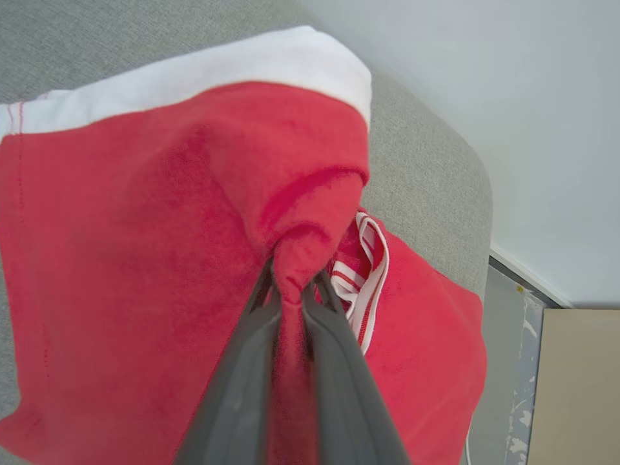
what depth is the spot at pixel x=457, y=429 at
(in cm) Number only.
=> 25.8
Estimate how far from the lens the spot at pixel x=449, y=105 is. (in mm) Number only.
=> 489
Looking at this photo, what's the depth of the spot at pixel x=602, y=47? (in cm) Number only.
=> 36.7
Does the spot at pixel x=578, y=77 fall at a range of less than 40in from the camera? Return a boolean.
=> true
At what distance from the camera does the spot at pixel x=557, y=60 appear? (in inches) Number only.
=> 15.5
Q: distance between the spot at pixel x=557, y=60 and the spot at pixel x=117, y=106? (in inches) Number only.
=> 19.0
